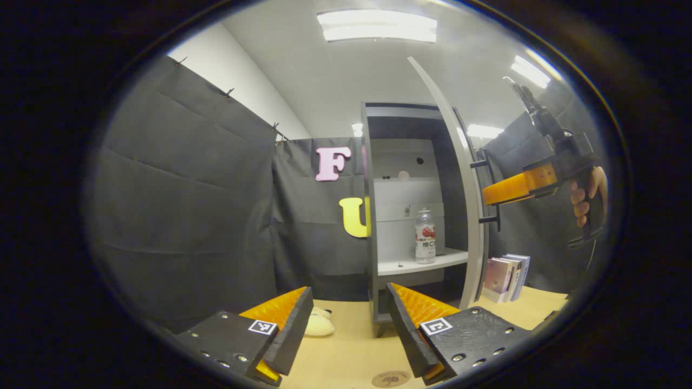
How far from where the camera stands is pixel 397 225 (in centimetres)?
72.2

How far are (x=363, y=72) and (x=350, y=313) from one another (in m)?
2.643

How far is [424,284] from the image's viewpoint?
0.634 meters

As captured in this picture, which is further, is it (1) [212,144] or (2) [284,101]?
(2) [284,101]

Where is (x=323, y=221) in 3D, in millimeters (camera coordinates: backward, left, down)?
(-1082, 146, 185)

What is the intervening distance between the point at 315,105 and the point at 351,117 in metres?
0.687

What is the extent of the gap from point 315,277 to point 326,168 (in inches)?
35.18

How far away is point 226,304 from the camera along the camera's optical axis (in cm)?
53.8

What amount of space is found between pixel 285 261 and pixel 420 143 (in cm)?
112.2

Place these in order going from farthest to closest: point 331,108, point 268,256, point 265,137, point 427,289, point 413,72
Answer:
point 331,108 > point 413,72 > point 265,137 > point 268,256 > point 427,289

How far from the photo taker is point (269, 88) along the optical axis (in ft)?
5.589

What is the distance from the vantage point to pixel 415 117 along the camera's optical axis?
55.0 cm

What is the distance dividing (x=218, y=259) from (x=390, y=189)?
0.918 meters

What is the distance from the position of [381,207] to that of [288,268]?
2.427 ft

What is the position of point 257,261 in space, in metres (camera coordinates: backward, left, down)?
(-0.880, 0.535, 0.451)

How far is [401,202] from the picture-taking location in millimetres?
745

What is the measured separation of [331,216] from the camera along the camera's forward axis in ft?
3.630

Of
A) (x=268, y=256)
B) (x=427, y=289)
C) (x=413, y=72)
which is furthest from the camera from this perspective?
(x=413, y=72)

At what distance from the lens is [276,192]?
114.5 centimetres

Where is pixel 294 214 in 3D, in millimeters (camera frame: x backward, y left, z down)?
(-1096, 339, 135)

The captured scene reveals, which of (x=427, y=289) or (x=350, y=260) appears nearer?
(x=427, y=289)

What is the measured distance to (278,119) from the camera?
2.022 m

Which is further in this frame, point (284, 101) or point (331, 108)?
point (331, 108)
